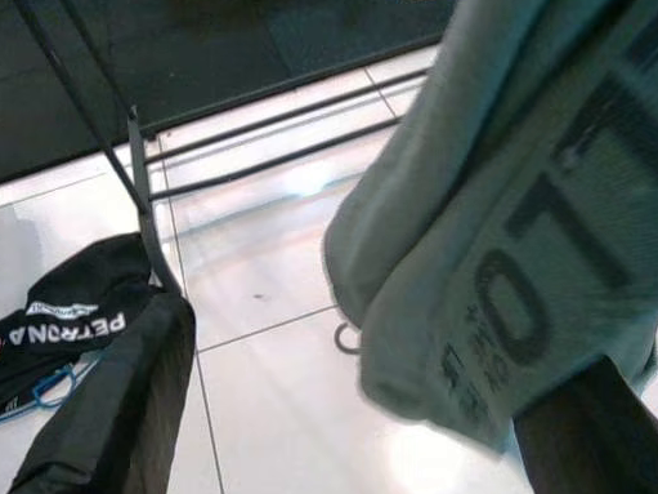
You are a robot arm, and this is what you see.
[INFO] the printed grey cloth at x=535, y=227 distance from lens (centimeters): 9
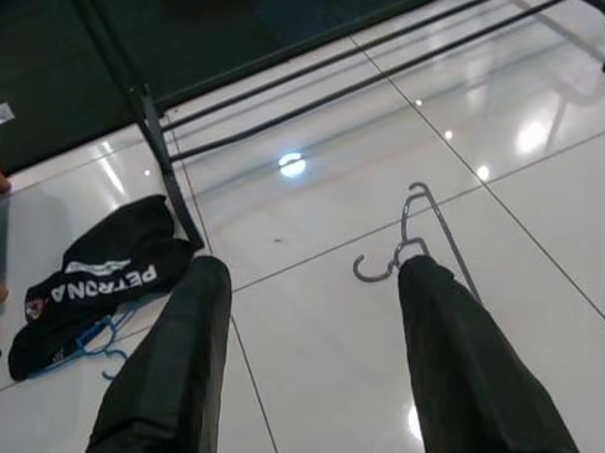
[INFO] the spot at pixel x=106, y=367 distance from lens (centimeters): 88
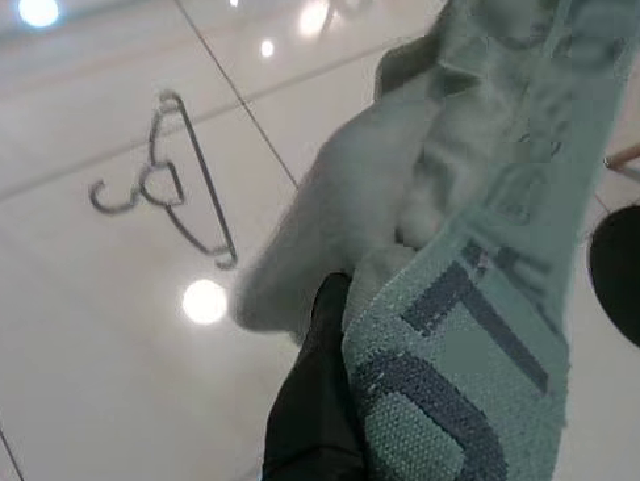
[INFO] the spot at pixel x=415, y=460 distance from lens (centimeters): 7
